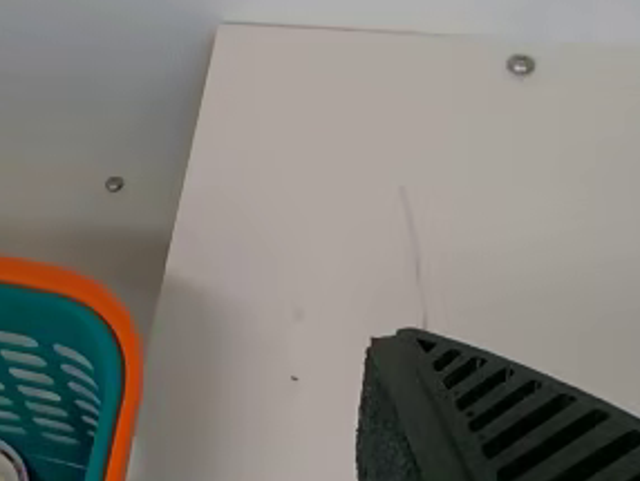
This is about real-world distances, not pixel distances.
Point (603, 419) and point (486, 88) sit about 414 millimeters from each other.
The depth of point (312, 77) is 497 millimeters.
The range from the camera to point (603, 419) is 98 millimeters.
Point (278, 406) lies at a distance from point (14, 48) of about 304 millimeters.
Point (1, 455) lies at roughly 363 millimeters from the camera.
From the viewpoint of this photo, point (278, 406) is 397 millimeters away.
The real-world distance between point (312, 77) and point (200, 144) is approximately 75 millimeters.
Point (14, 48) and point (200, 144) differ in depth, and the closer of them is point (200, 144).
